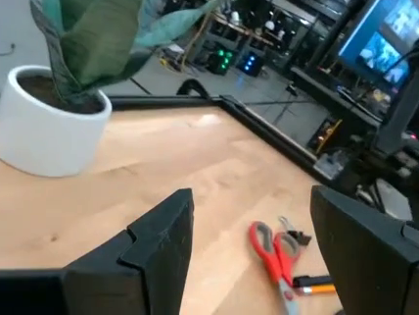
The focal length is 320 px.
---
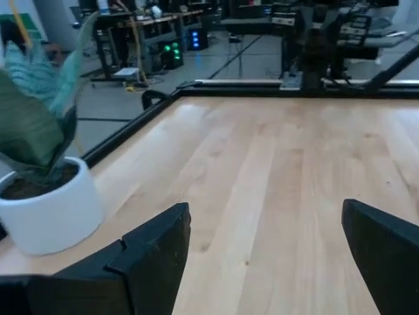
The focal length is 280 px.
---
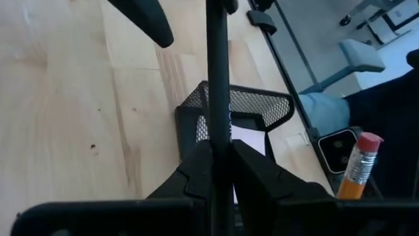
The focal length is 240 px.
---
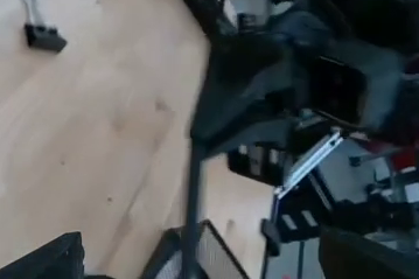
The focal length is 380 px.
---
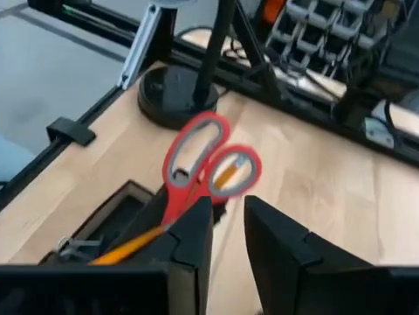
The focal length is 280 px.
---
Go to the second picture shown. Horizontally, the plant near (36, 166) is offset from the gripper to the left.
